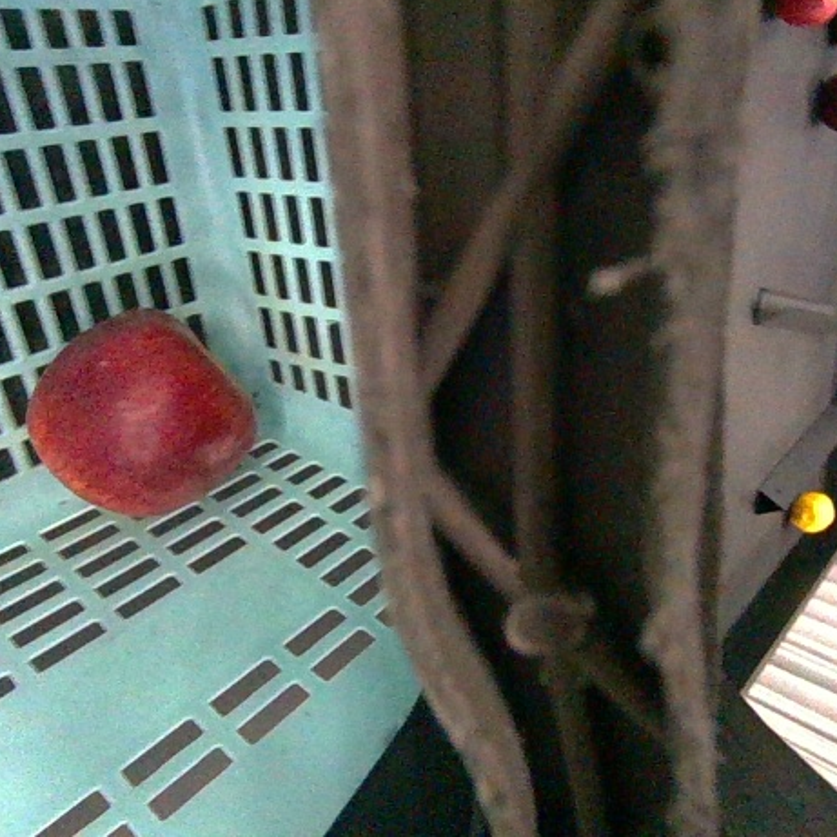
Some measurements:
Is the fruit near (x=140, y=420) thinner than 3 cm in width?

no

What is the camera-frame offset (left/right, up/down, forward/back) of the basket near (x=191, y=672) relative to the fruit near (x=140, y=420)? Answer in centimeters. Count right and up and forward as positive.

[+3.2, -8.2, -3.3]

